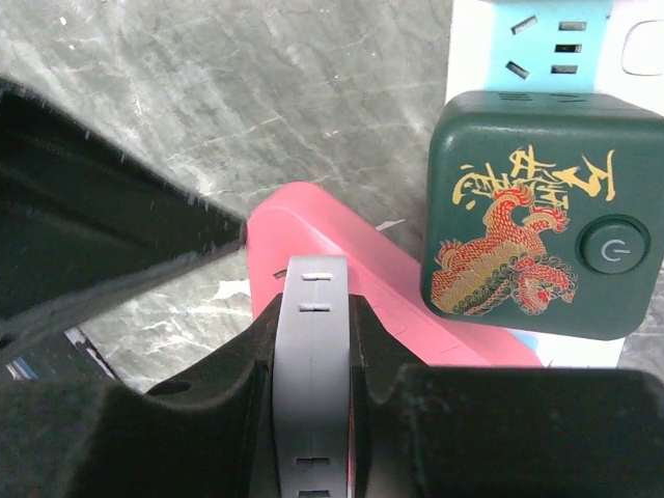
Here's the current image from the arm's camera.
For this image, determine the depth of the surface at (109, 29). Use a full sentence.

As far as I can tell, the surface at (109, 29) is 20 centimeters from the camera.

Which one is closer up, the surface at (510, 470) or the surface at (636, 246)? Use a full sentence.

Of the two, the surface at (510, 470) and the surface at (636, 246), the one nearest the camera is the surface at (510, 470).

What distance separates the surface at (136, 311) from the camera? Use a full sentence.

In this image, the depth of the surface at (136, 311) is roughly 27 centimeters.

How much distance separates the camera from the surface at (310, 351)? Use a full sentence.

From where the picture was taken, the surface at (310, 351) is about 10 centimeters away.

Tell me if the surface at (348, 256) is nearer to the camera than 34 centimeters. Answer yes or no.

Yes.

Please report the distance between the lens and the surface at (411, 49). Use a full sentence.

Seen from the camera, the surface at (411, 49) lies at a depth of 18 centimeters.

